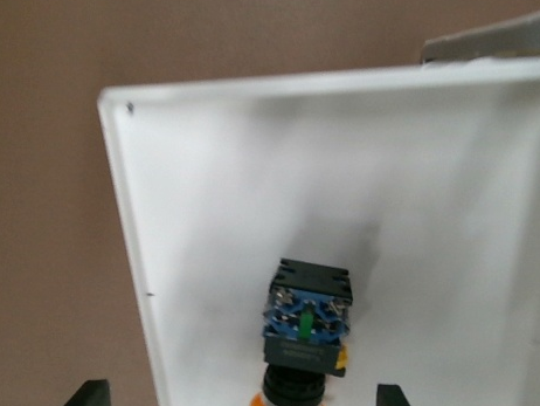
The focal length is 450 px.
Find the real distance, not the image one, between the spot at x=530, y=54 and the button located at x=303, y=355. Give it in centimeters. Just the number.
15.6
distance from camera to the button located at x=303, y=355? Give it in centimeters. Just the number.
19.7
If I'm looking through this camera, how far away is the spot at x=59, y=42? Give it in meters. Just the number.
0.403
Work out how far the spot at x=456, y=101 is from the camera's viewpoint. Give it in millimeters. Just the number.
168
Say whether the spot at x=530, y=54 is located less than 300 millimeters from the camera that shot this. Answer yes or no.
yes
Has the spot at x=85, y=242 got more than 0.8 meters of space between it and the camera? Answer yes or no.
no
